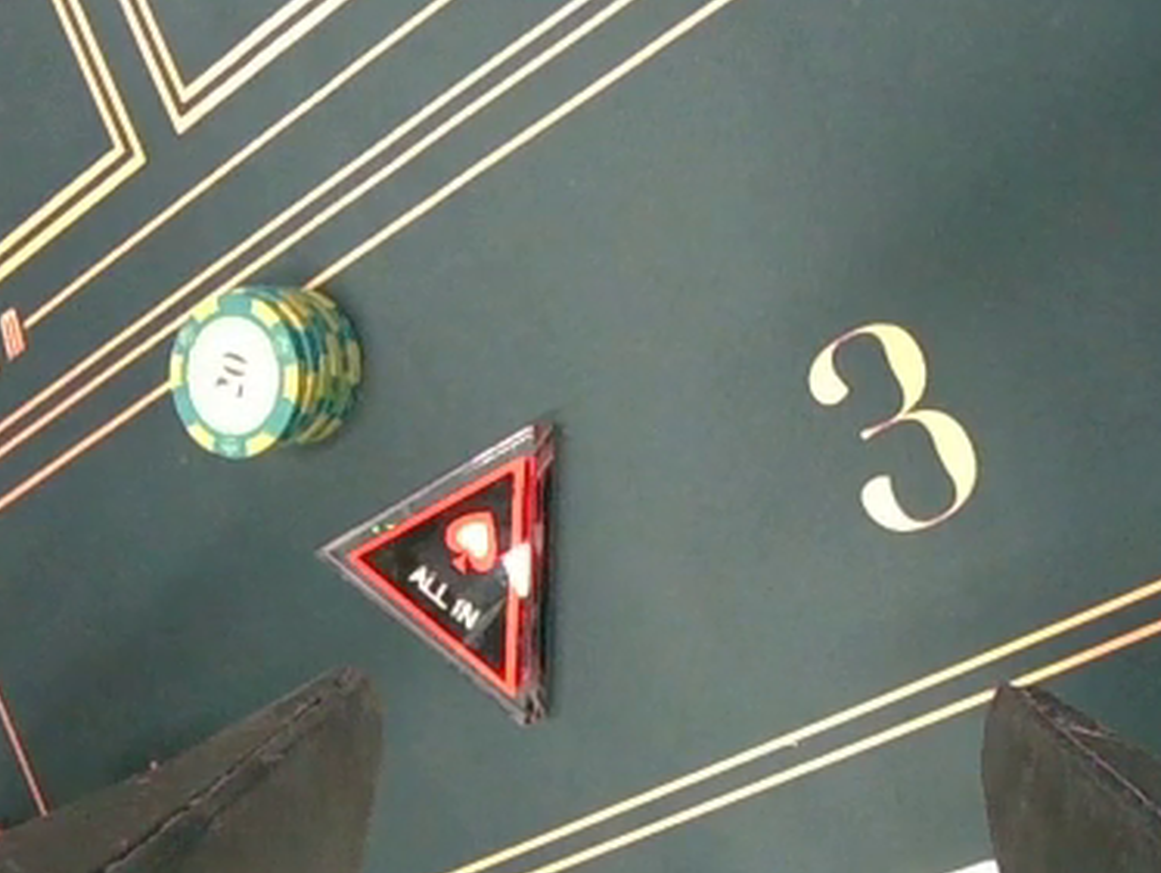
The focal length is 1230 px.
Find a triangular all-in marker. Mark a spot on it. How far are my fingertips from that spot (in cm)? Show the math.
Where the fingertips would meet: pixel (680, 700), depth ≈ 14.9 cm
Triangular all-in marker: pixel (451, 557), depth ≈ 29.2 cm
Forward = object depth − fingertip depth = 29.2 − 14.9 = 14.3 cm
Right of the fingertips ≈ -5.7 cm
Down from the fingertips ≈ -1.6 cm
Straight-line distance = √(forward² + right² + down²) = √(14.3² + (-5.7)² + (-1.6)²) = 15.5 cm
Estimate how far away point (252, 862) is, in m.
0.106
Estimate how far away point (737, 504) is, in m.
0.271
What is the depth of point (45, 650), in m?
0.357
